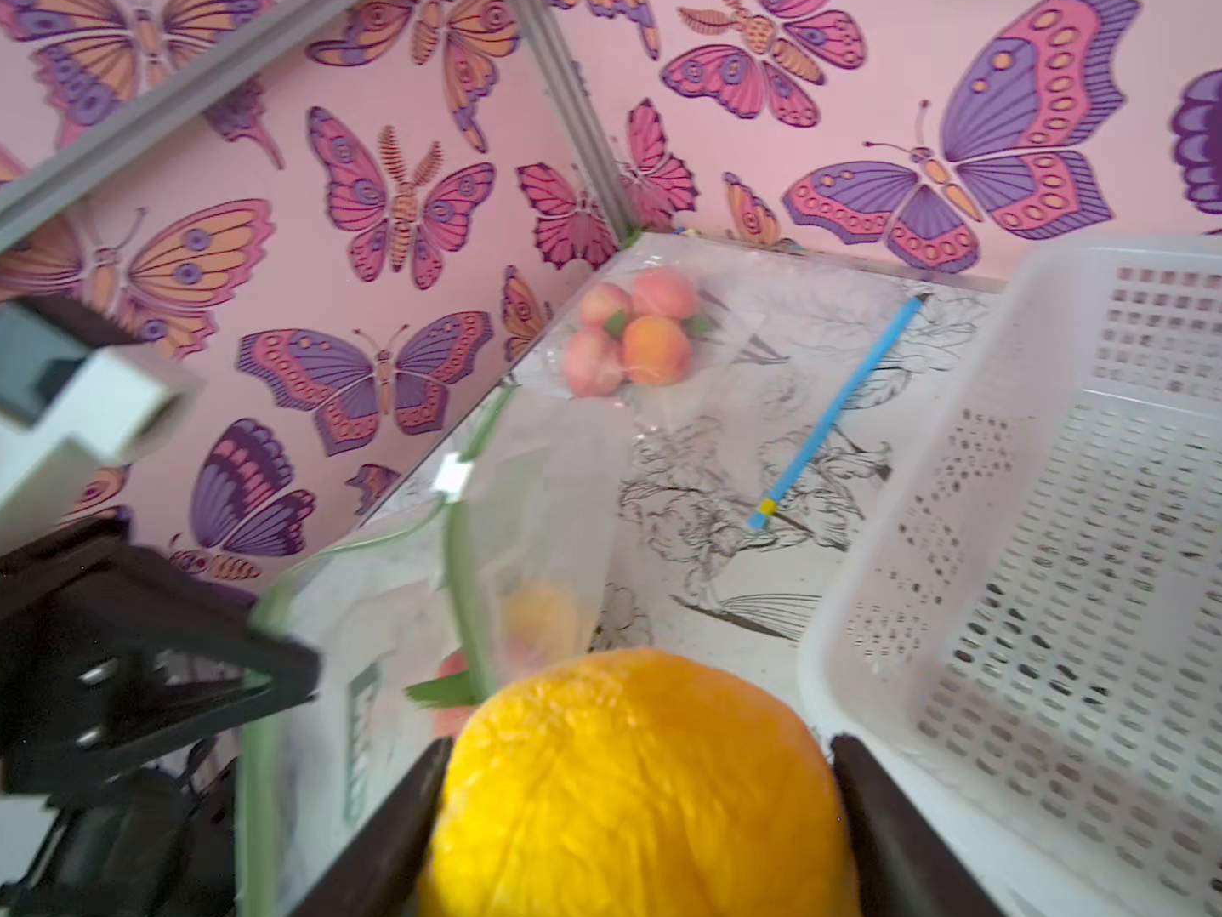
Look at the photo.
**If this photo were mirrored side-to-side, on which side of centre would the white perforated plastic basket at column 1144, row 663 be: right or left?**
left

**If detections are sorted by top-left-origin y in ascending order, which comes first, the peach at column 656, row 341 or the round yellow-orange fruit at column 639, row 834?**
the peach

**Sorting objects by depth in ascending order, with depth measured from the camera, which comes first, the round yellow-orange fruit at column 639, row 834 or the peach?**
the round yellow-orange fruit

